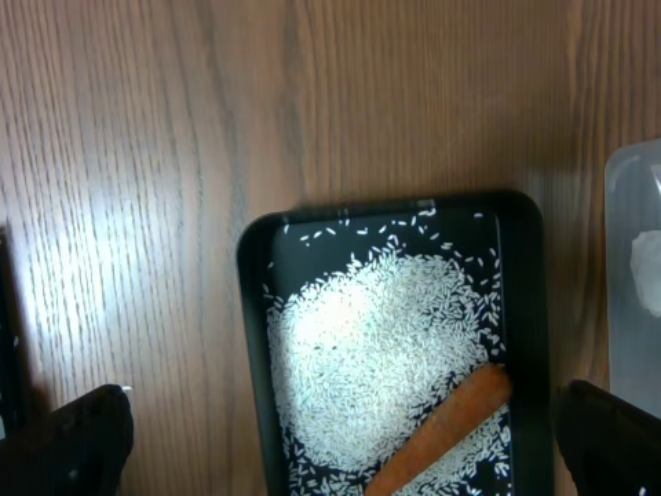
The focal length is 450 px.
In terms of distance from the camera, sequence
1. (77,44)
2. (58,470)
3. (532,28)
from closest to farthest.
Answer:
1. (58,470)
2. (77,44)
3. (532,28)

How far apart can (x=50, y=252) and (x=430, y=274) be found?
250mm

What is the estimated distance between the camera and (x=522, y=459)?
32.5 cm

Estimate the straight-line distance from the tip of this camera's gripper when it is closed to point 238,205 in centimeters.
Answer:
21.8

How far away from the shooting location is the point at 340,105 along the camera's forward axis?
0.962 feet

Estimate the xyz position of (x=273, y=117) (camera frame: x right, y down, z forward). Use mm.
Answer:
(-37, -84, 290)

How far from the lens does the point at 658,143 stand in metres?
0.278

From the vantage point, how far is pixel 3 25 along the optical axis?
27.1cm

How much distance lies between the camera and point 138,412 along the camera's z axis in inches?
11.99

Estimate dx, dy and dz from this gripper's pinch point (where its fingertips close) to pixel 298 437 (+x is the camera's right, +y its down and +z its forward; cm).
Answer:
(-2.4, 9.9, 21.8)

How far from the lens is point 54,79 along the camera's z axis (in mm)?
277

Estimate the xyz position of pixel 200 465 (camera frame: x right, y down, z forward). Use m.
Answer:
(-0.091, 0.151, 0.312)

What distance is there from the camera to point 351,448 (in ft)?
1.038

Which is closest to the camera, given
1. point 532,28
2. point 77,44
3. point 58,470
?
point 58,470

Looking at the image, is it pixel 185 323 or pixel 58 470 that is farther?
pixel 185 323

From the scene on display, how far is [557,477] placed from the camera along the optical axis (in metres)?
0.326

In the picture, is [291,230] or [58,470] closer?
[58,470]

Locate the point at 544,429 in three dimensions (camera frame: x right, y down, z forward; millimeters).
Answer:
(145, 123, 298)

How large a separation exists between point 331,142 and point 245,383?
0.174 m

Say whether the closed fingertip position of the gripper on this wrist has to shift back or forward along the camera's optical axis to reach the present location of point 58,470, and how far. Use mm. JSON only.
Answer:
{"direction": "back", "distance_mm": 22}

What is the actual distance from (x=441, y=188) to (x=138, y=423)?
262 millimetres

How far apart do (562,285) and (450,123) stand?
0.470 ft

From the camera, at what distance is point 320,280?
30.3 cm

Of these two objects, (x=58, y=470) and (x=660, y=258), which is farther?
(x=660, y=258)

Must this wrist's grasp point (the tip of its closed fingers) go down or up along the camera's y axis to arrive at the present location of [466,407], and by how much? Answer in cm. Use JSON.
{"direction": "down", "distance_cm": 7.3}

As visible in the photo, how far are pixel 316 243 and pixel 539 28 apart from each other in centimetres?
21.1

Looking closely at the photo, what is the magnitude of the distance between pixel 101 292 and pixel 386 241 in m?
0.191
